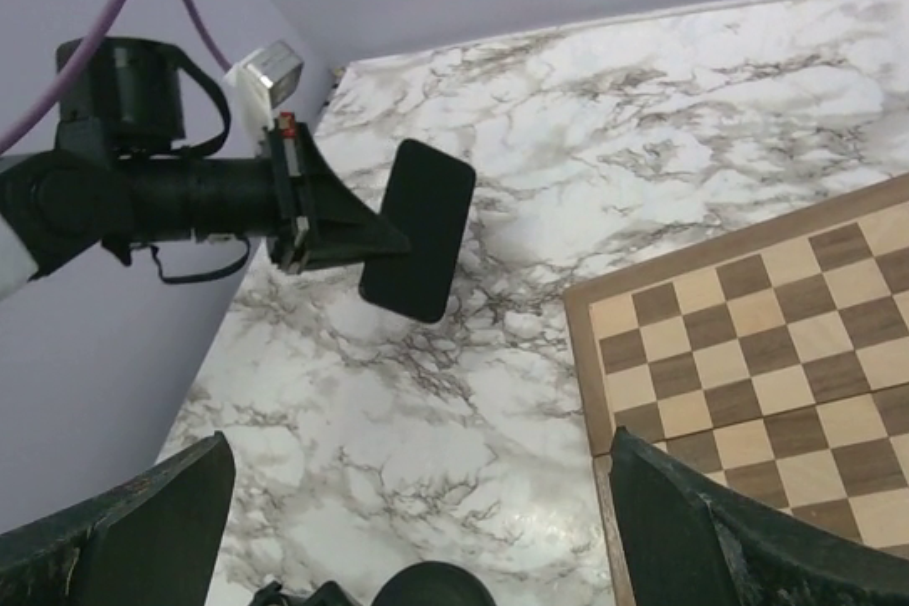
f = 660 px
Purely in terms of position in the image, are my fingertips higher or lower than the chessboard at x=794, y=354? Lower
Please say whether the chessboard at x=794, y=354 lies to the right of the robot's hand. Yes
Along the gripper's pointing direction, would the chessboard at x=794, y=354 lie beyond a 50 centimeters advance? No
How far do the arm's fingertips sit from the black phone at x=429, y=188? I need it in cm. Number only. 41.6
